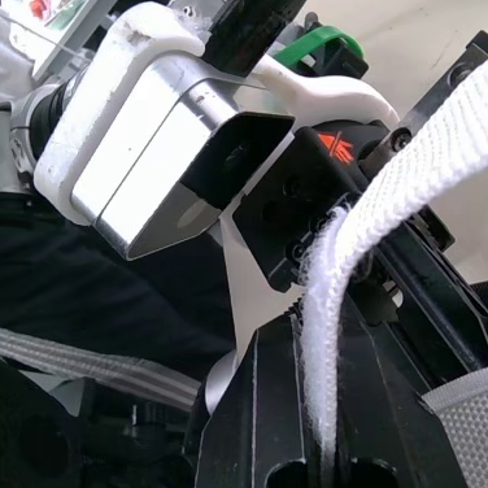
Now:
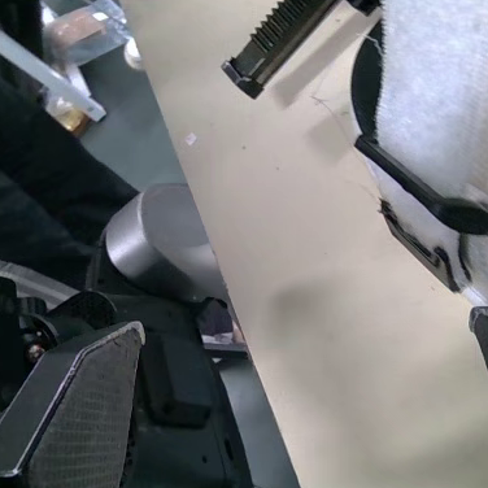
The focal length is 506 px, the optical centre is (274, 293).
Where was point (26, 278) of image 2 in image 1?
[155, 371]
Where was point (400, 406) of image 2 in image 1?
out of view
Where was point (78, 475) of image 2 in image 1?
on the gripper
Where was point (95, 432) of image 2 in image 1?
on the gripper
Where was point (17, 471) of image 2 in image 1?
on the gripper
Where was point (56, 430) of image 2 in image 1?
on the gripper
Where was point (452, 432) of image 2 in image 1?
out of view
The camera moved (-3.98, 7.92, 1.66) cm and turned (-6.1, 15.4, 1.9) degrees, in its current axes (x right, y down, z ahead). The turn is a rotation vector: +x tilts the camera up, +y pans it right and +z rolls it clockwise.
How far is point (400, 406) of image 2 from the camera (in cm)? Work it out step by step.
Match in image 1: out of view, so can't triangulate
Depth ~ 13.8 cm
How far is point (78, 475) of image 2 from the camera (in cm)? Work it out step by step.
Match in image 1: it moves with the camera, so can't triangulate
Depth ~ 7.1 cm
